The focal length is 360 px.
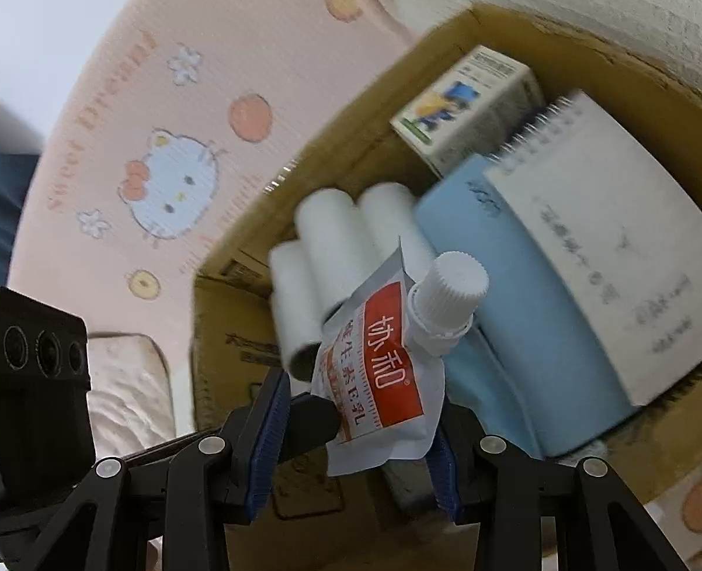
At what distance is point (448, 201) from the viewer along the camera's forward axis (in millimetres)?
157

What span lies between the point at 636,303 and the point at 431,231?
0.310 feet

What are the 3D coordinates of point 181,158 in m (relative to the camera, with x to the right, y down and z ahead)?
(-0.233, -0.175, 0.434)

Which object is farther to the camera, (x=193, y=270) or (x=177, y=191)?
(x=193, y=270)

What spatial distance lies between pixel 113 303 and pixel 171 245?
0.685 ft

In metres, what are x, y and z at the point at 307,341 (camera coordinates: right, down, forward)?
(-0.019, 0.025, 0.158)

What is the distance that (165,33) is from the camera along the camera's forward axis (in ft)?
1.034

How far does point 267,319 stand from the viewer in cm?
24.6

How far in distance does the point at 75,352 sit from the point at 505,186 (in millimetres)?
200

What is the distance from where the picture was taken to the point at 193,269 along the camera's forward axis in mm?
530

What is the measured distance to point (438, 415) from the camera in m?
0.084

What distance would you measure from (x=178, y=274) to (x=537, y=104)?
54.3cm

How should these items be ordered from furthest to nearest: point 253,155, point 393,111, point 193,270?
point 193,270, point 253,155, point 393,111

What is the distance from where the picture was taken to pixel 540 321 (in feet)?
0.406

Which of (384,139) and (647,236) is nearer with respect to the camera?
(647,236)

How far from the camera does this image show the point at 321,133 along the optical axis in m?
0.190

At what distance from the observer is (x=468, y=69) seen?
149 mm

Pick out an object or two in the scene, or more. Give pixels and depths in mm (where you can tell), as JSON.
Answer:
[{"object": "box", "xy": [639, 56]}, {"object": "spiral notepad", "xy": [622, 261], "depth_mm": 97}]
